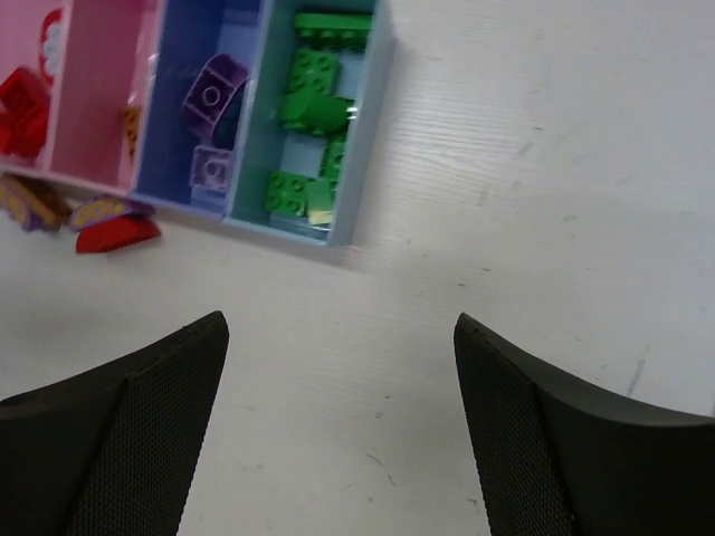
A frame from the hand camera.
**I'd like the distance from the camera to the green bricks at (313, 112). (Unit: centimeters) Digits only.**
29.9

**Is the spot at (420, 447) at a shallower depth than the spot at (107, 426)?**
no

**Estimate how far from the lens the spot at (248, 415) is. (Unit: centimeters) Digits only.**
38.3

**From the viewpoint of this shot, is the spot at (86, 461) under 4 centimeters away?**
no

